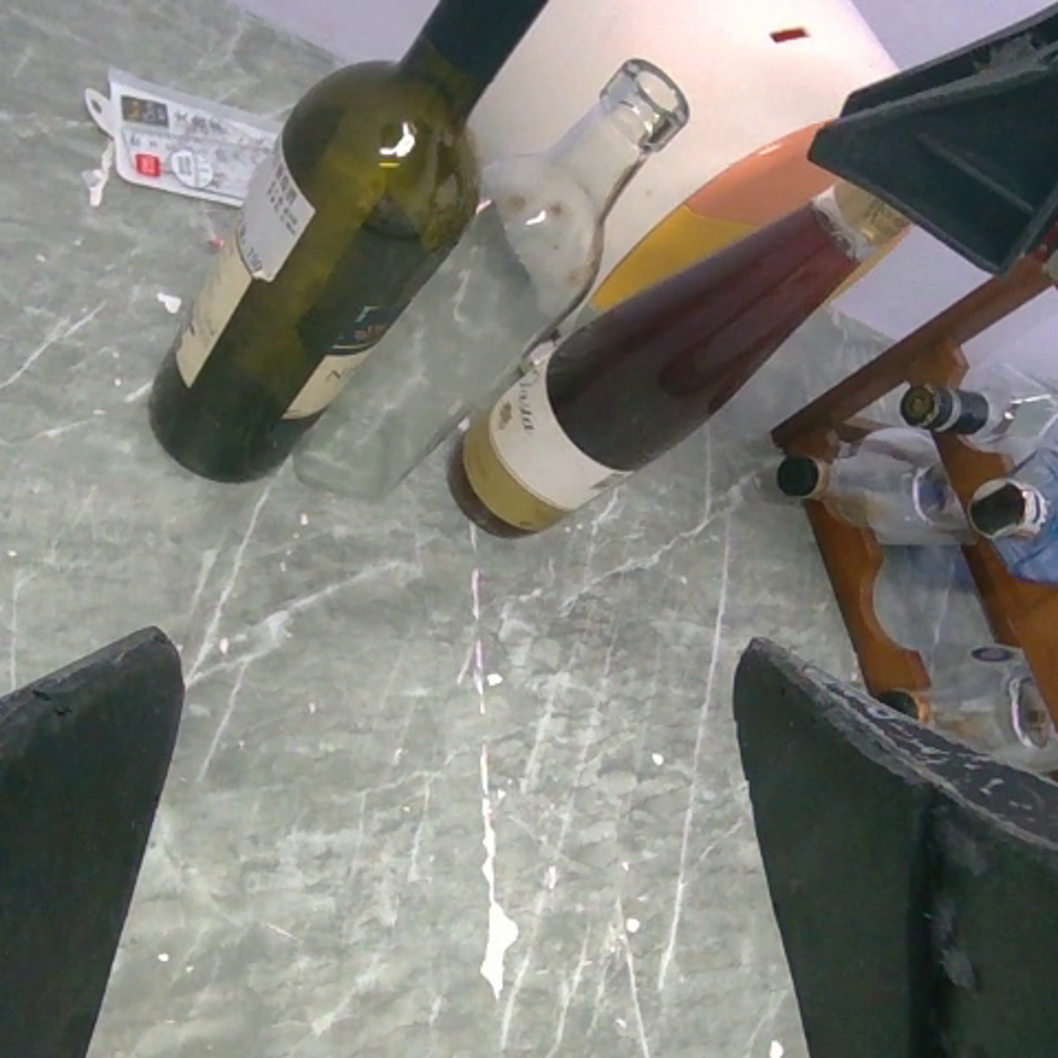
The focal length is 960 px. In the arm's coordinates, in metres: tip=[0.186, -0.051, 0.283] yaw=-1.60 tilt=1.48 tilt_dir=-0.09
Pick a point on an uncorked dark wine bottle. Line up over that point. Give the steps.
Uncorked dark wine bottle: at (362, 197)
Going straight down, the gripper lands at: (59, 924)
Error right in the image ≈ 0.006 m
Error up in the image ≈ 0.204 m
Image right, in the arm's axes = (cos(yaw), sin(yaw)) = (cos(-1.60), sin(-1.60)) = (-0.029, -1.000)
Image up, in the arm's axes = (-sin(yaw), cos(yaw)) = (1.000, -0.029)
Move = error right · image right + error up · image up = 0.006 · (-0.029, -1.000) + 0.204 · (1.000, -0.029) = (0.204, -0.012) m
New position = tip + move = (0.186, -0.051) + (0.204, -0.012) = (0.390, -0.063) m
Distance to move = √(0.204² + (-0.012)²) = 0.204 m
Lined up before the move (within 0.02 m)? 0.204 ≥ 0.02, so no
